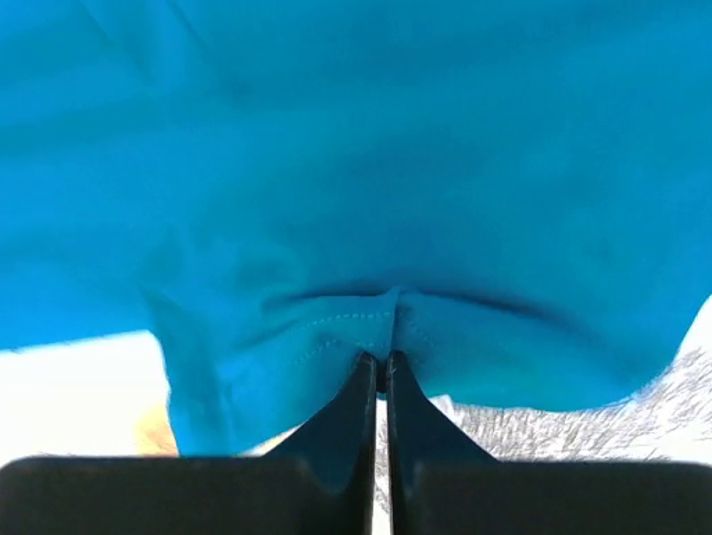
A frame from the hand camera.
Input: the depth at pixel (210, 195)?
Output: About 0.171 m.
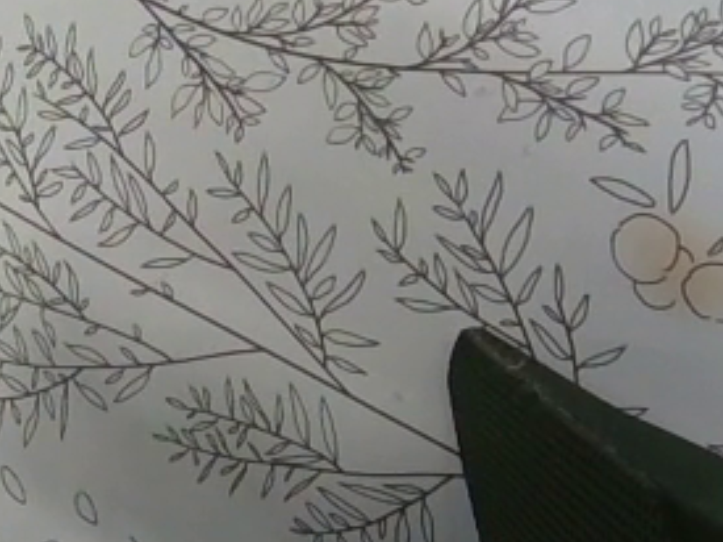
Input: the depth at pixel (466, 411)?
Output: About 0.149 m.
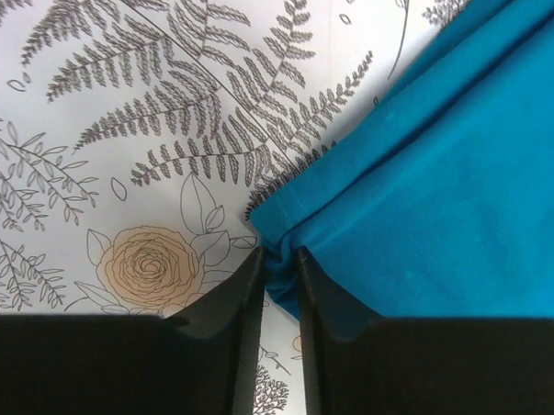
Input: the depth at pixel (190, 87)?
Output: About 0.127 m.
